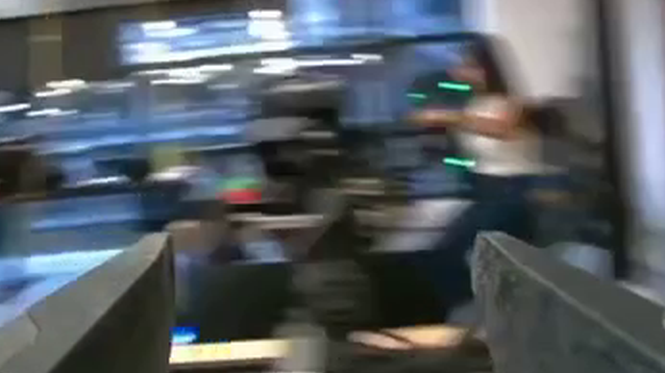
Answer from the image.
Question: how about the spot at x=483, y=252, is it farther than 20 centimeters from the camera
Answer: No.

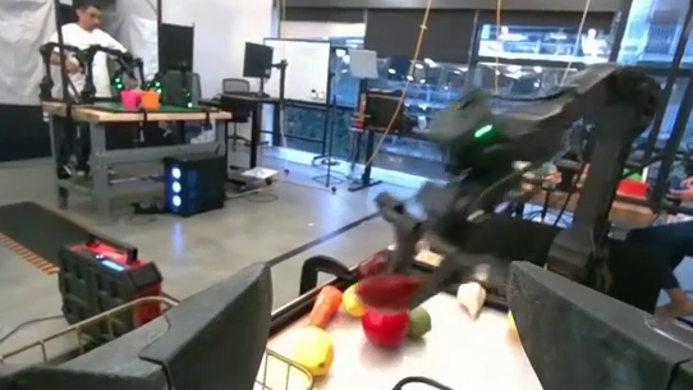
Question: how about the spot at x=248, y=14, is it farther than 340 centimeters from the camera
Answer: Yes.

